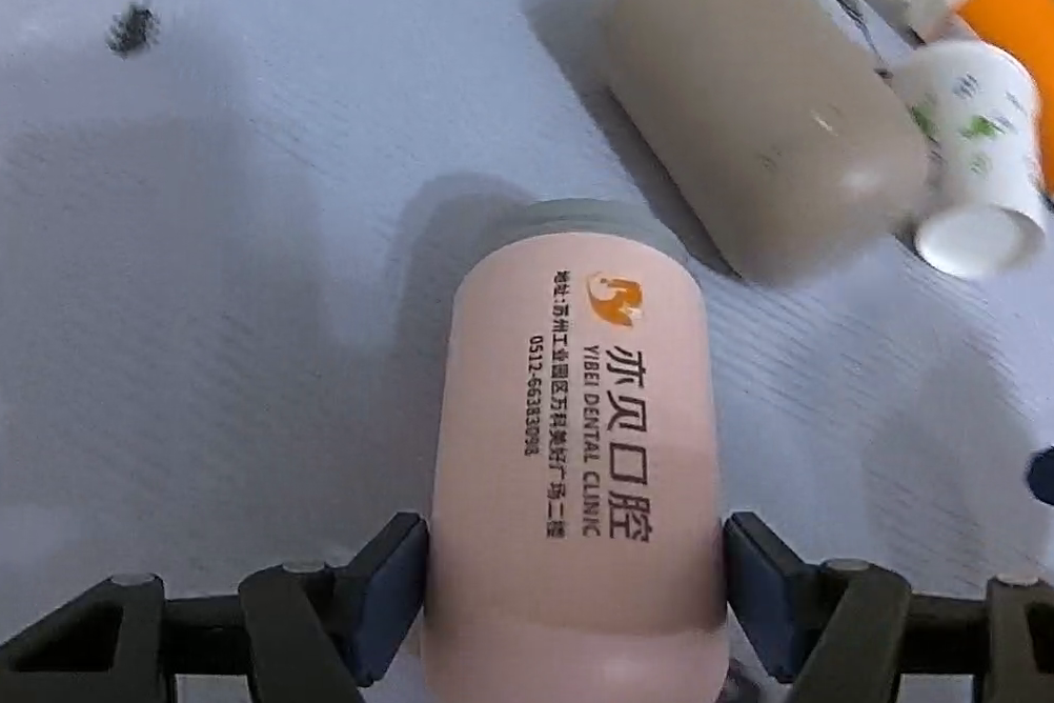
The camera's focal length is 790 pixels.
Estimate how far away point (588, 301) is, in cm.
15.6
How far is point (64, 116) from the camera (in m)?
0.21
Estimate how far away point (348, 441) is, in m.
0.19
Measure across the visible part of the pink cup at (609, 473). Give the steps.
Physical size ≈ 5.3 cm
Endpoints: (434, 473), (717, 473)
Apparent size = 717 - 434 = 283 px
